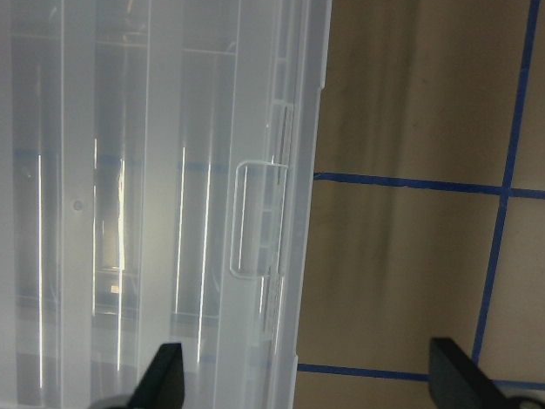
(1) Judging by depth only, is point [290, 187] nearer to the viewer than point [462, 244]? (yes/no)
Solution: yes
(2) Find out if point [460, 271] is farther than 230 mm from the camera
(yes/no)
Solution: yes
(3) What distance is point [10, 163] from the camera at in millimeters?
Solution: 362
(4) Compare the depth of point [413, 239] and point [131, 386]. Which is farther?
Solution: point [413, 239]
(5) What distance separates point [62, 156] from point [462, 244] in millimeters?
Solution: 435
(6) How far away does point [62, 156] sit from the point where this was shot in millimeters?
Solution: 361
